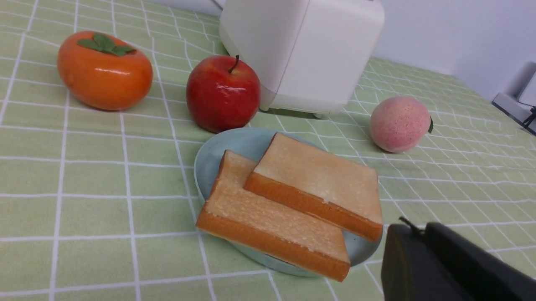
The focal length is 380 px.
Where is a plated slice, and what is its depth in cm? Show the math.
Pixel: (244, 218)
Edge pixels: (212, 189), (344, 243)
Span in pixels = sqrt((344 - 212)**2 + (243 - 189)**2) = 143 px
Actual span ~ 10.2 cm
Depth = focal length * actual span / span in pixels = 380 * 10.2 / 143 = 27.1 cm
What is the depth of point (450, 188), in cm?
54.2
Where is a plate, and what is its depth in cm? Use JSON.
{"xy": [246, 140], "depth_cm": 39.5}
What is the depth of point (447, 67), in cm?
98.1
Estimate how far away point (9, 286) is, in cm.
21.3
